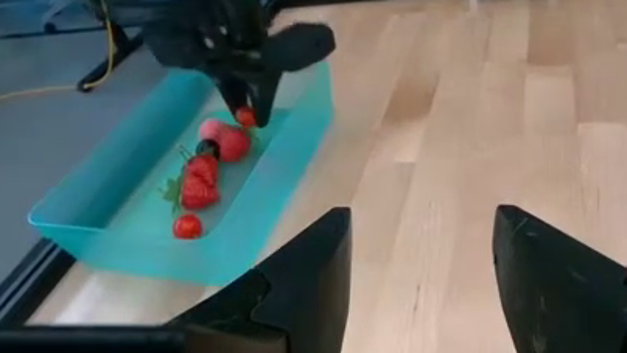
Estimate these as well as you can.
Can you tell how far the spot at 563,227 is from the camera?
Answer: 35.2 cm
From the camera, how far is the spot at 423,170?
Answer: 44.2 cm
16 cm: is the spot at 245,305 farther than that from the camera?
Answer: No
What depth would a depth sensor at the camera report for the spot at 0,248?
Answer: 221.0 cm
